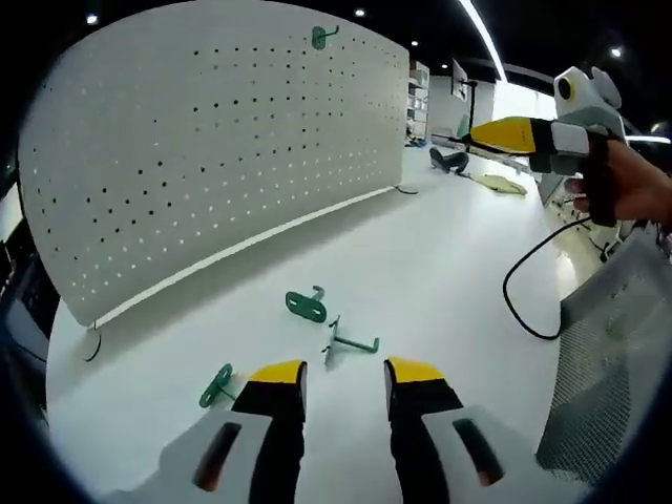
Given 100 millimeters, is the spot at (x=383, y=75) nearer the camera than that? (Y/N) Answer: N.
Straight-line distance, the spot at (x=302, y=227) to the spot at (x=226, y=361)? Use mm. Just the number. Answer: 244
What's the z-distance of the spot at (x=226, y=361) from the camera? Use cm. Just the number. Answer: 16.2
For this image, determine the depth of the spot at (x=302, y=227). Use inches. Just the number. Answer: 14.0
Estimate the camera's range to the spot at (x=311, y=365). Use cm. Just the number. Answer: 16.6
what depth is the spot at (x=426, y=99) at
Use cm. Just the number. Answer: 365.6
